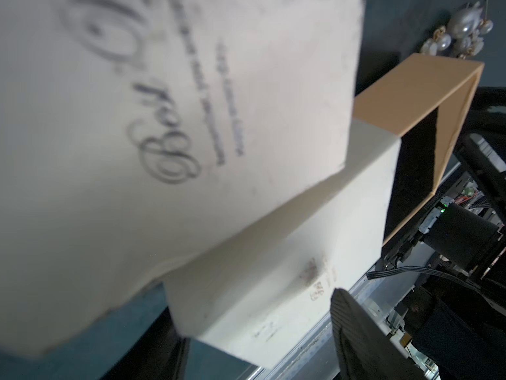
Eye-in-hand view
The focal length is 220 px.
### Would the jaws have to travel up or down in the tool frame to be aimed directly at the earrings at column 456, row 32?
up

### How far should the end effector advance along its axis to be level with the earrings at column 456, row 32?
7.9 cm

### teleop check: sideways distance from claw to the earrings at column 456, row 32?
10.5 cm to the right

